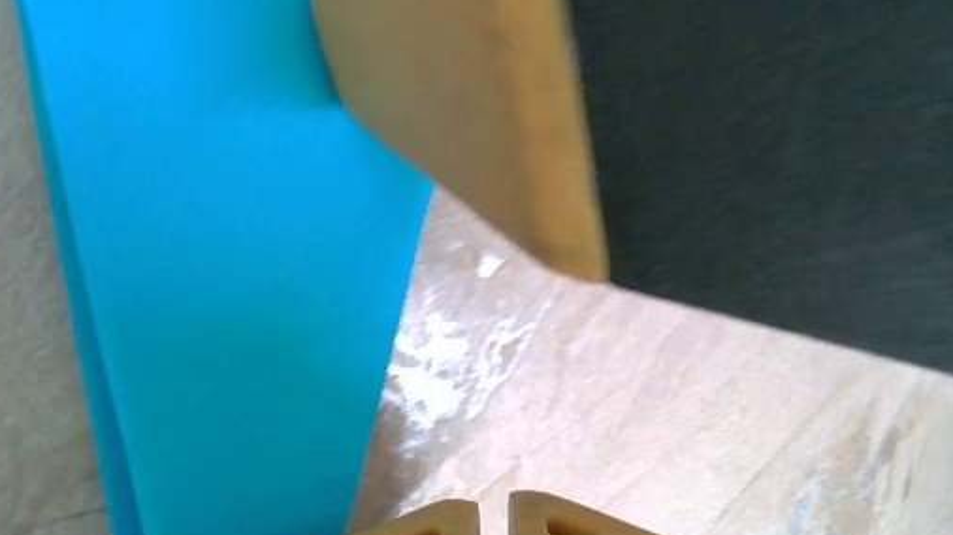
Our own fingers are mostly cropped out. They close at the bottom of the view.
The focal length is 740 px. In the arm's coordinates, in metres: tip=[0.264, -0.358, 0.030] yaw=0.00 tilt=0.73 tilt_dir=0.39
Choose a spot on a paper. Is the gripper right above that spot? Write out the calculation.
Paper: at (208, 279)
Going straight down, the gripper lands at: (431, 487)
Offset right in the picture ≈ -0.029 m
Offset up in the picture ≈ 0.034 m
Picture right, in the arm's axes = (cos(yaw), sin(yaw)) = (cos(0.00), sin(0.00)) = (1.000, 0.000)
Picture up, in the arm's axes = (-sin(yaw), cos(yaw)) = (0.000, 1.000)
Move = offset right · picture right + offset up · picture up = -0.029 · (1.000, 0.000) + 0.034 · (0.000, 1.000) = (-0.029, 0.034) m
Goal = tip + move = (0.264, -0.358) + (-0.029, 0.034) = (0.235, -0.324) m
Length of the move = √((-0.029)² + 0.034²) = 0.045 m
Lined up (within 0.02 m)? 0.045 ≥ 0.02, so no
